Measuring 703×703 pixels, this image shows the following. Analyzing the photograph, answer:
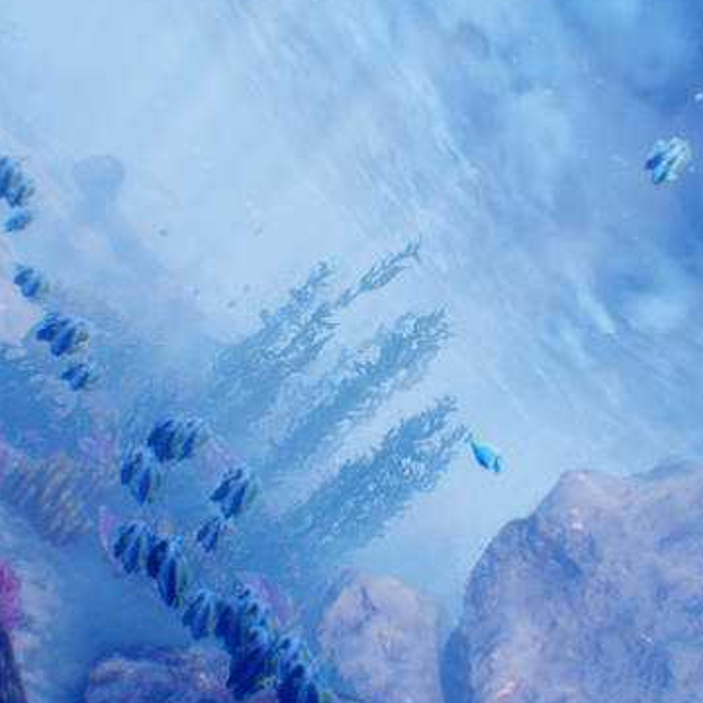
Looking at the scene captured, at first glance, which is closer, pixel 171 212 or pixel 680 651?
pixel 680 651

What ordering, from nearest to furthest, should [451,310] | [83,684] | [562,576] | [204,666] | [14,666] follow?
[14,666], [83,684], [204,666], [562,576], [451,310]

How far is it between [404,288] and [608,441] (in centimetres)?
2408

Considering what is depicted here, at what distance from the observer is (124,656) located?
7411mm

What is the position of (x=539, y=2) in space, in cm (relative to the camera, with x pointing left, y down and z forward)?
(-378, -697, 1181)

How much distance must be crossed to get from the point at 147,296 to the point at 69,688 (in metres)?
20.2

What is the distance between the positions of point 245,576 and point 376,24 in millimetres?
16078

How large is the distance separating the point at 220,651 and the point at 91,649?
1444mm

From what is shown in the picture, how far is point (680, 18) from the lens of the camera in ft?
30.3

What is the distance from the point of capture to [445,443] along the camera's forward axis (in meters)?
18.6

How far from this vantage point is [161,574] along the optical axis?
587 centimetres

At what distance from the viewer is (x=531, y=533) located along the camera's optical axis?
12354 mm

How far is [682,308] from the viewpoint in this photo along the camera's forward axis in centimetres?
1580

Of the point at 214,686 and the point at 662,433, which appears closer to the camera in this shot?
the point at 214,686

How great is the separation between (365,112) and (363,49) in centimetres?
499

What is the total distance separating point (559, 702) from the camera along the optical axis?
10678 mm

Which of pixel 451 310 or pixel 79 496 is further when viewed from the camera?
pixel 451 310

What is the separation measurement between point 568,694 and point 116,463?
8767 mm

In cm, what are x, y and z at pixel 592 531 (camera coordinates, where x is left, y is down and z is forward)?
(-478, 350, 1216)

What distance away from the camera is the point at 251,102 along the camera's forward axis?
160ft

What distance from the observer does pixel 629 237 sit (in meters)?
15.5

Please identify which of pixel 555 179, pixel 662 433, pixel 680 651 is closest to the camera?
pixel 680 651

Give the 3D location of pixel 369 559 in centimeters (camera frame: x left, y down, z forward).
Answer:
(-88, 850, 2656)
